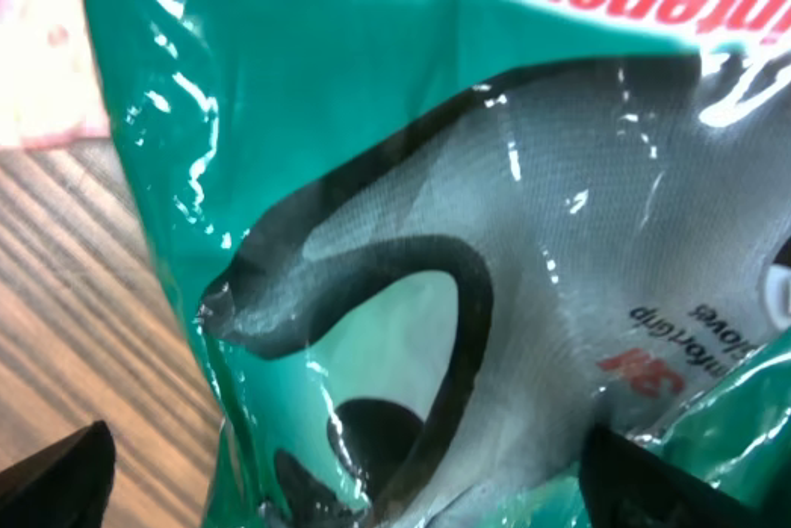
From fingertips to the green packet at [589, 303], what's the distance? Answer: I'd put it at 2.0 in.
